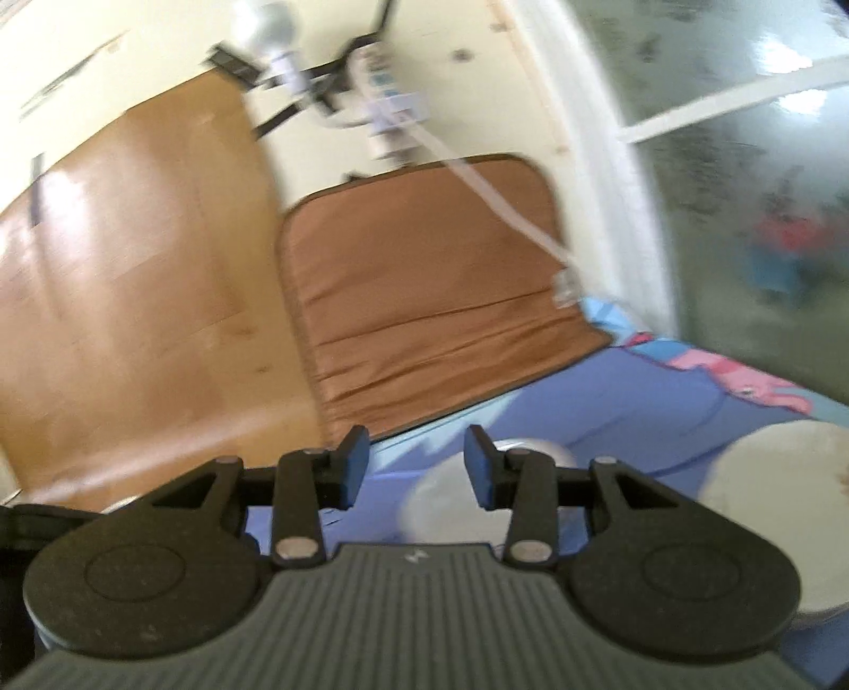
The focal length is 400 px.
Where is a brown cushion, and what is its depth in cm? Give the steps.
Location: (425, 298)
Edge pixels: (297, 333), (539, 248)
Span in pixels = √((539 − 297)² + (333 − 248)²) = 256 px
Physical span ≈ 34.8 cm
Depth = focal length × physical span / span in pixels = 400 × 34.8 / 256 = 54.4 cm
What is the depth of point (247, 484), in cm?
8.0
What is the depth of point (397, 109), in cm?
41.5
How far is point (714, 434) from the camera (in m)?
0.204
